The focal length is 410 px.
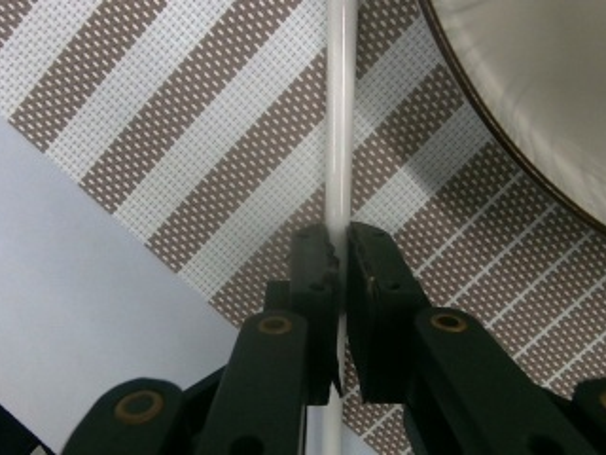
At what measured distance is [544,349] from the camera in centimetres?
11.5

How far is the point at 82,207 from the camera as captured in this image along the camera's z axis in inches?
4.20

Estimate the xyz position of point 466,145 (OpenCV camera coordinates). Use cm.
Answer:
(4.1, -2.1, 10.4)

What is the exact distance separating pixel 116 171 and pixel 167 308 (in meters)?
0.039

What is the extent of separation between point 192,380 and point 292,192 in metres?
0.061

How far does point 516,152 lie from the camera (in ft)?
0.237

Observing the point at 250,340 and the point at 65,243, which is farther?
the point at 65,243

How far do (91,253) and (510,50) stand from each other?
113mm

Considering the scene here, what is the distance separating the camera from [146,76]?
100 mm

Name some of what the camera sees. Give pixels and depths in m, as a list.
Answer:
- thin white chopstick (339, 122): 0.100 m
- plate (580, 114): 0.093 m

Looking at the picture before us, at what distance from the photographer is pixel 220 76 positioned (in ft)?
0.329

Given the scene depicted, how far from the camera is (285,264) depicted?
0.361ft

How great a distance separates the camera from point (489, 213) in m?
0.107

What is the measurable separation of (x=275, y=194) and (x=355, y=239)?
1.16 inches

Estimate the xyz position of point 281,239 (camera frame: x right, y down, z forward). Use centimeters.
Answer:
(-0.6, 0.3, 10.8)

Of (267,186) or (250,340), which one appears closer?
(250,340)

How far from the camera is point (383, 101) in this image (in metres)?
0.102
